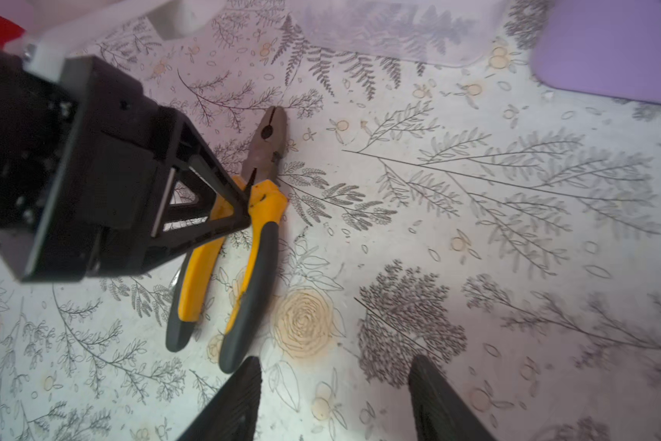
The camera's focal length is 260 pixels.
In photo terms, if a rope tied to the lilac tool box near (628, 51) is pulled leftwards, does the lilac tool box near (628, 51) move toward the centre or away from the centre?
Toward the centre.
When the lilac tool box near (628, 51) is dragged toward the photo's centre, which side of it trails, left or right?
Right.
